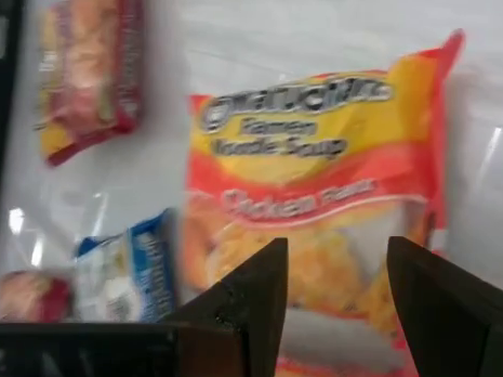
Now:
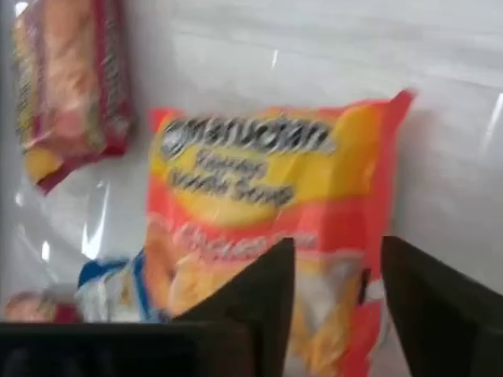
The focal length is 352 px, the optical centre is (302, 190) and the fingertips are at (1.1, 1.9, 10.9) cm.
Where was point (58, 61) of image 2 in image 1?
[82, 45]
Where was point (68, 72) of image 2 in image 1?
[90, 54]
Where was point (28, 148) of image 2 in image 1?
[44, 125]
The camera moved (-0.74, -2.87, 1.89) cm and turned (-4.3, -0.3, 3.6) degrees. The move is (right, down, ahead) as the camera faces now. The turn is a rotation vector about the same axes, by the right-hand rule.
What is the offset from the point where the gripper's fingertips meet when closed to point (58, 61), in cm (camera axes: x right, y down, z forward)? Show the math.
Match in image 1: (82, 45)
Lens distortion: small
With the camera's turn undone = (82, 45) rotated by (4.3, 0.3, -3.6) degrees = (68, 28)
Shift in y = 28 − 61 = -33 px
Pixels from centre = 28 − 190 = -162 px
Depth = (focal length × move down − pixels from centre × move ahead) / shift = (352 × (-2.87) − (-162) × 1.89) / (-33) = (-1010.24 − (-306.18)) / (-33) = -704.06 / (-33) = 21.3 cm
Right of the camera ≈ -15.0 cm
Down from the camera ≈ -8.0 cm
Offset = (right, down, depth) − fingertips = (-15.0, -8.0, 21.3) − (1.1, 1.9, 10.9) = (-16.1, -9.9, 10.4) cm
Between the fingers? no
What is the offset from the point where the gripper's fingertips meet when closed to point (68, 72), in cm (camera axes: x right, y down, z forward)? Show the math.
Match in image 1: (90, 54)
Lens distortion: small
With the camera's turn undone = (90, 54) rotated by (4.3, 0.3, -3.6) degrees = (77, 37)
Shift in y = 37 − 72 = -35 px
Pixels from centre = 37 − 190 = -153 px
Depth = (focal length × move down − pixels from centre × move ahead) / shift = (352 × (-2.87) − (-153) × 1.89) / (-35) = (-1010.24 − (-289.17)) / (-35) = -721.07 / (-35) = 20.6 cm
Right of the camera ≈ -13.9 cm
Down from the camera ≈ -7.0 cm
Offset = (right, down, depth) − fingertips = (-13.9, -7.0, 20.6) − (1.1, 1.9, 10.9) = (-15.0, -8.9, 9.7) cm
Between the fingers? no
